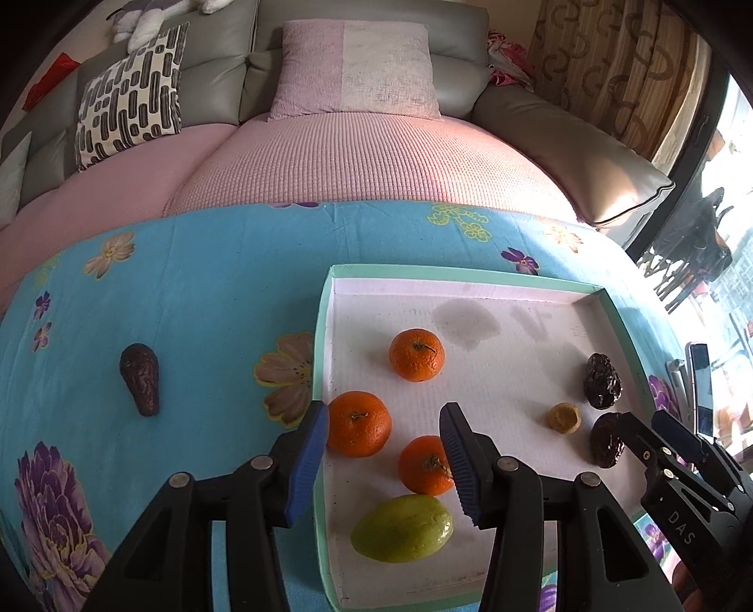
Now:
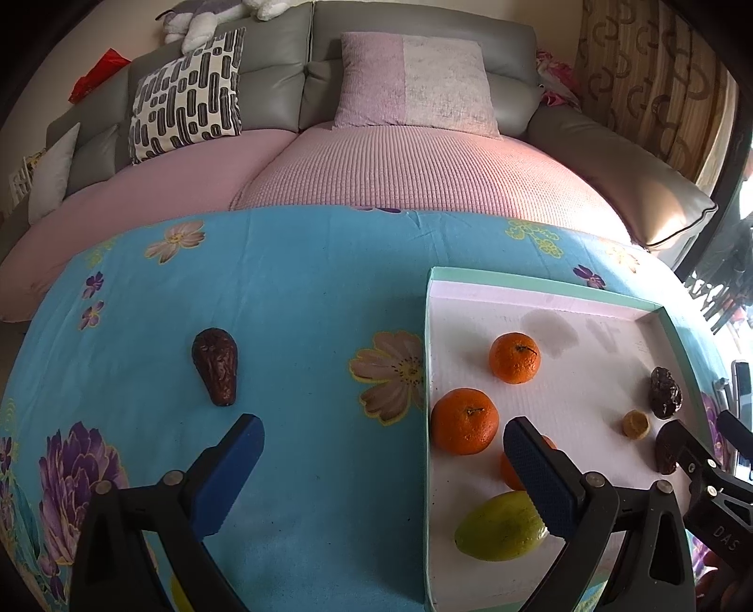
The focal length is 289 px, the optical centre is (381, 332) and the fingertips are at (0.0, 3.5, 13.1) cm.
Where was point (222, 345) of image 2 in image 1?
[142, 360]
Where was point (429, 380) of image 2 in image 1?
[327, 381]
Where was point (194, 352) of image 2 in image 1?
[121, 368]
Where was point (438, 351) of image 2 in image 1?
[339, 351]
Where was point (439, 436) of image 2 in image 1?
[331, 439]
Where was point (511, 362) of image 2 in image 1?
[408, 361]
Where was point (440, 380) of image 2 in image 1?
[339, 380]
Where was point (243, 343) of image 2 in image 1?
[163, 355]
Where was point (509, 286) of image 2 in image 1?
[419, 278]
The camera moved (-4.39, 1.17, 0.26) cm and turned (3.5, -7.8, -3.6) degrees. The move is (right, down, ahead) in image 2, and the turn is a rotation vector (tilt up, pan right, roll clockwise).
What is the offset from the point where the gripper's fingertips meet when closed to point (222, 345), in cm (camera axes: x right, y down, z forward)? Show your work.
Same point in image 1: (142, 360)
Lens distortion: too large to triangulate
Depth ≈ 17.5 cm
Right of the camera ≈ -10.8 cm
Down from the camera ≈ 0.9 cm
Offset = (right, down, depth) - fingertips = (-10.8, 0.9, 17.5) - (0.0, 3.5, 13.1) = (-10.8, -2.6, 4.4) cm
If I closed now, would that point be between the fingertips? no
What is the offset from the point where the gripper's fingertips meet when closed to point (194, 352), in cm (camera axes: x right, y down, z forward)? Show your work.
Same point in image 1: (121, 368)
Lens distortion: too large to triangulate
Depth ≈ 17.0 cm
Right of the camera ≈ -12.9 cm
Down from the camera ≈ 1.4 cm
Offset = (right, down, depth) - fingertips = (-12.9, 1.4, 17.0) - (0.0, 3.5, 13.1) = (-12.9, -2.1, 3.9) cm
If I closed now, would that point be between the fingertips? no
